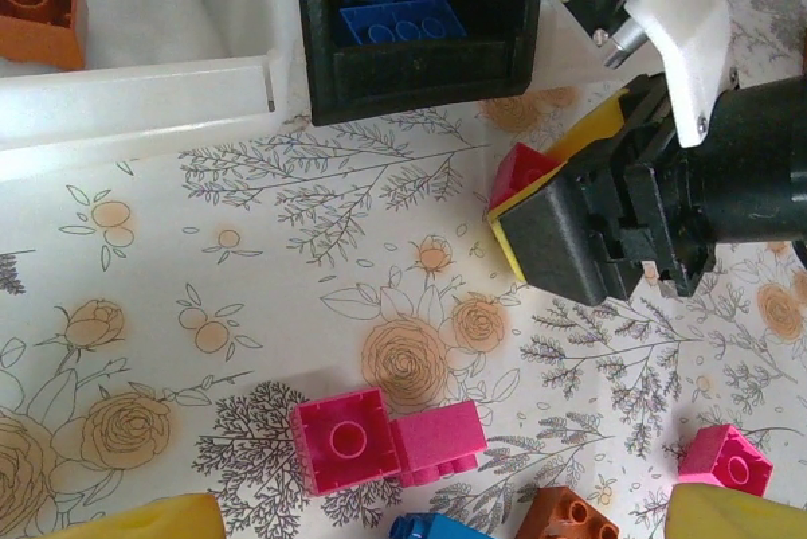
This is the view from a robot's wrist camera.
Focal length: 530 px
If the magenta brick at column 344, row 442's image x-coordinate (increasing rightward) were mistakenly reported using the pink brick at column 723, row 457's, would the value be too large or too small?
1: too small
2: too large
2
From the camera's view, does the pink brick at column 723, row 457 add to the count of things on the gripper's right side?
1: no
2: yes
2
